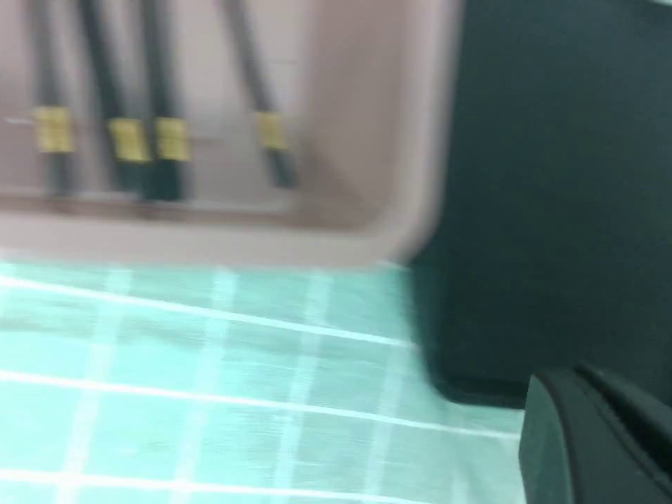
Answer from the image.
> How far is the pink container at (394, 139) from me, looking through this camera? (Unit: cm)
26.2cm
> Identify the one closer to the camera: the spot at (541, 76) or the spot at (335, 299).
The spot at (335, 299)
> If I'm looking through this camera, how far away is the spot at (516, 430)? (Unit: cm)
35.7cm
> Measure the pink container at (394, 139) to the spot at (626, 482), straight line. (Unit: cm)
19.3cm
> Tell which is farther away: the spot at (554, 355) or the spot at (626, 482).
The spot at (554, 355)
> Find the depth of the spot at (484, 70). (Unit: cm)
36.3cm
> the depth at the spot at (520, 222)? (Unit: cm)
36.7cm
